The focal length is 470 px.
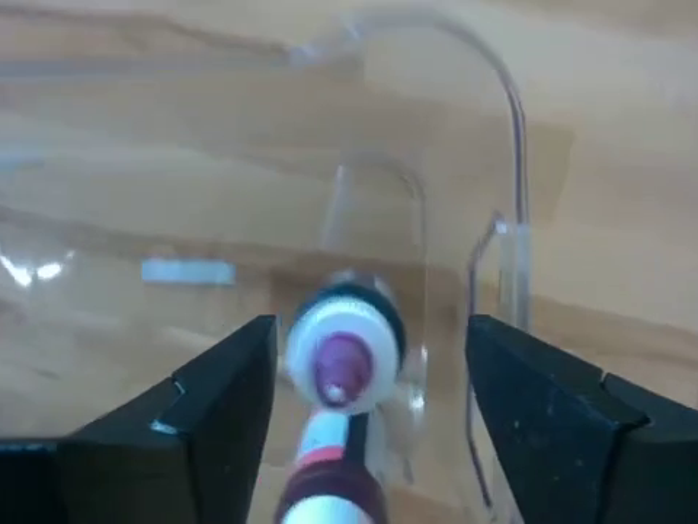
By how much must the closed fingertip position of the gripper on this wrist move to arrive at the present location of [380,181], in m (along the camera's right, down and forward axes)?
(0.006, -0.056, 0.109)

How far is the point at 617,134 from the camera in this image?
0.211 metres

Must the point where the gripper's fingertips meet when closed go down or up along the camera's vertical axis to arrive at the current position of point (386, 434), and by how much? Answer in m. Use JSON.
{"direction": "down", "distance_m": 0.061}

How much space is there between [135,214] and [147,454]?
0.653 ft

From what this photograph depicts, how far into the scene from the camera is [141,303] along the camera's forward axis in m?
0.226

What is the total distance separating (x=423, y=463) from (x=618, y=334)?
10.6cm

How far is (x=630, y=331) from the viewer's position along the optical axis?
0.213 m

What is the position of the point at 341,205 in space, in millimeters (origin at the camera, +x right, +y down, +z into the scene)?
(-4, -26, 219)

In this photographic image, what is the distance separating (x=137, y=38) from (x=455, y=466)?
0.827ft

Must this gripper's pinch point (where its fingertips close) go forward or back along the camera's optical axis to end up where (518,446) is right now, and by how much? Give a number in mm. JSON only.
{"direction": "back", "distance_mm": 24}

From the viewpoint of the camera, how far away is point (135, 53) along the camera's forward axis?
22.4 cm

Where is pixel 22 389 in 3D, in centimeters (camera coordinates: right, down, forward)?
(-16.3, 6.4, 23.1)

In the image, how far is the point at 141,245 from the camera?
0.740 ft

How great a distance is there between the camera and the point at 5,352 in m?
0.231

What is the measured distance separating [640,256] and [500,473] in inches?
4.58

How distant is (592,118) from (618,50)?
0.032m

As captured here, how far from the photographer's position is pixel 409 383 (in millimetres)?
220

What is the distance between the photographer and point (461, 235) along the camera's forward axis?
8.53 inches

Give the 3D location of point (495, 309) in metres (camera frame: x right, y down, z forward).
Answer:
(0.066, 0.021, 0.217)

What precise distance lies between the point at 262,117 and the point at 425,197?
0.277ft

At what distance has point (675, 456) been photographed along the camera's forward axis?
5.2 cm

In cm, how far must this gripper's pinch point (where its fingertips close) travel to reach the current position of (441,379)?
12.0
